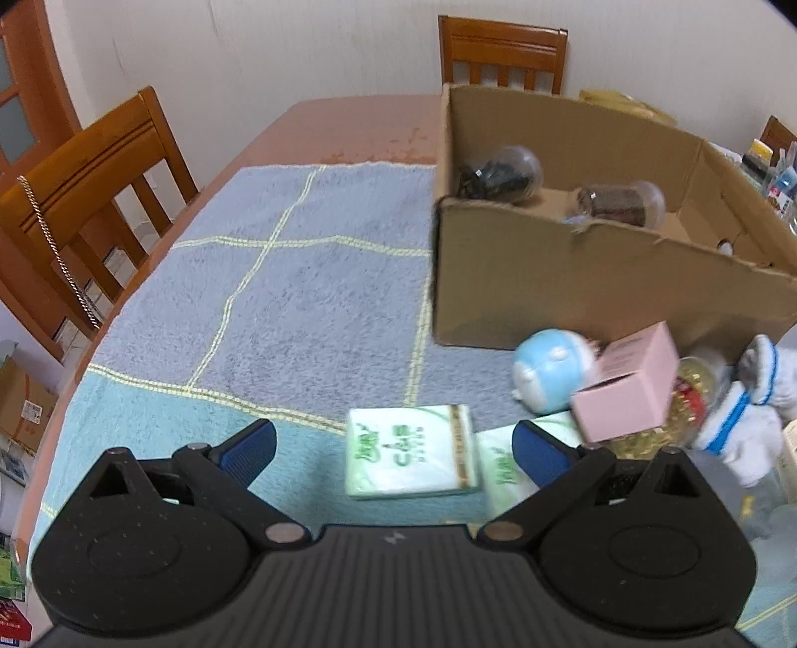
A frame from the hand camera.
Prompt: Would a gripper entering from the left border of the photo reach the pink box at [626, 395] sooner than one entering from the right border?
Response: no

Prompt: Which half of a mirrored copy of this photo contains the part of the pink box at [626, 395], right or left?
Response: left

